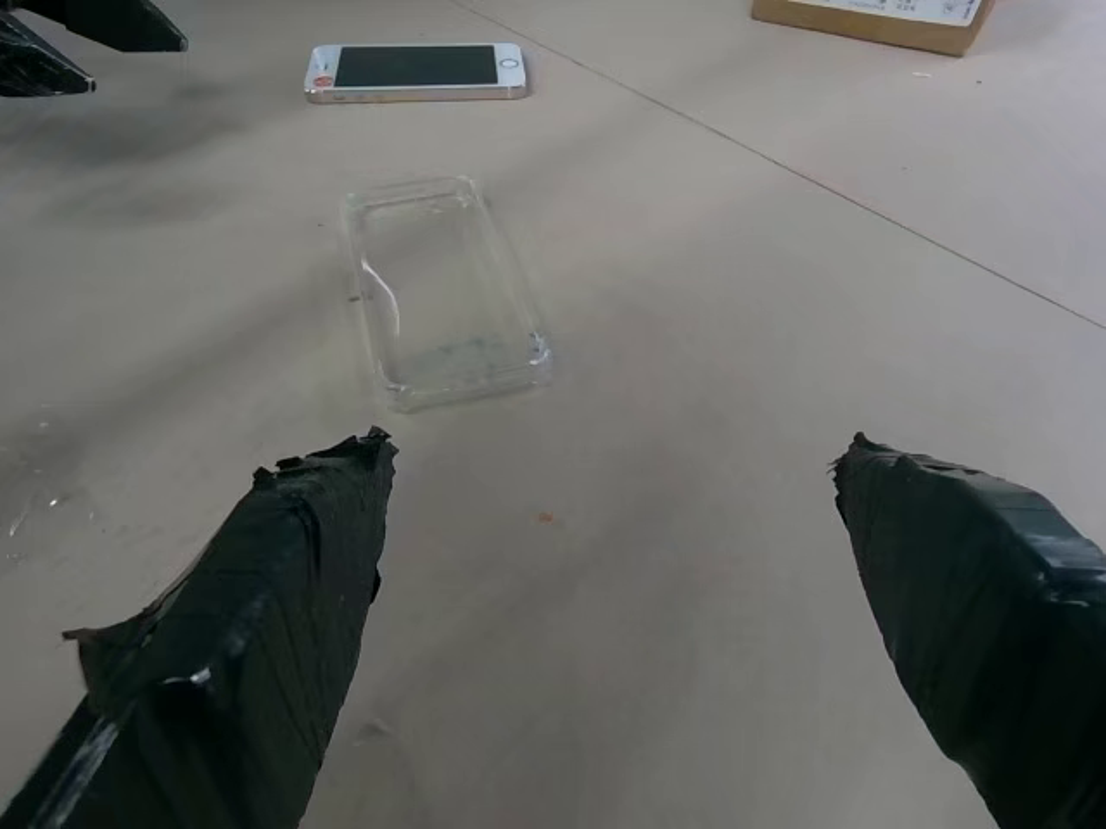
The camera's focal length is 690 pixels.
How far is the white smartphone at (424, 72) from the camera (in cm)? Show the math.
Real size ≈ 11.7 cm
Opposite edges: (306, 74), (524, 72)
Apparent size = √((524 − 306)² + (74 − 72)²) = 218 px
Depth = focal length × real size ÷ apparent size = 690 × 11.7 ÷ 218 = 37.0 cm
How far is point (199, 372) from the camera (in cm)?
23.4
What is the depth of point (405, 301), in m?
0.257
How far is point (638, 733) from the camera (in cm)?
15.8
